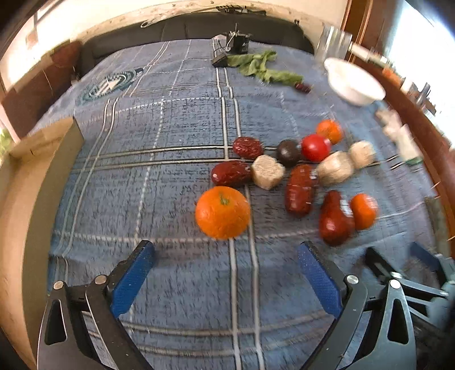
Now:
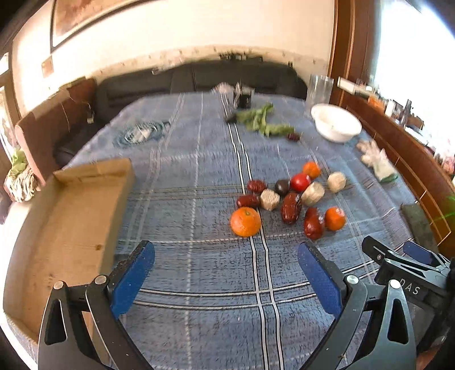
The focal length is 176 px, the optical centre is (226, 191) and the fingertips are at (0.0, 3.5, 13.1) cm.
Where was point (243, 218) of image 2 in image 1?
[215, 210]
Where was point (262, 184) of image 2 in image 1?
[256, 145]
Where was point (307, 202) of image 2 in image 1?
[325, 180]
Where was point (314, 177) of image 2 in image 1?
[334, 142]
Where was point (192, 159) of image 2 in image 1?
[155, 108]
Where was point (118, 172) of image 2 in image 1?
[60, 136]
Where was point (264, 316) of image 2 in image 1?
[242, 367]
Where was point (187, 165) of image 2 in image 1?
[148, 117]
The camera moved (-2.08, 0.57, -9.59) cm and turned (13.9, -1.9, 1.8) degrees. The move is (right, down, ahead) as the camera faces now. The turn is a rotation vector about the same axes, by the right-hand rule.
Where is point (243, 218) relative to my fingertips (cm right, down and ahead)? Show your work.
Match in image 1: (215, 210)
Lens distortion: small
With the camera's turn undone = (215, 210) rotated by (-13.9, 1.9, -1.8) degrees = (222, 255)
Shift in y = 255 - 218 = 37 px
Pixels from centre = 255 - 191 = 64 px
Depth = (focal length * move down - pixels from centre * move ahead) / shift = (176 * 0.57 - 64 * (-9.59)) / 37 = (100.32 - (-613.76)) / 37 = 714.08 / 37 = 19.3 cm
Right of the camera = (x - centre x) * depth / focal length = (243 - 226) * 19.3 / 176 = 1.9 cm
Down from the camera = (y - centre y) * depth / focal length = (218 - 191) * 19.3 / 176 = 3.0 cm
Offset = (right, down, depth) - fingertips = (1.9, 3.0, 19.3) - (0.0, 3.5, 13.1) = (1.9, -0.5, 6.2) cm
Between the fingers? no
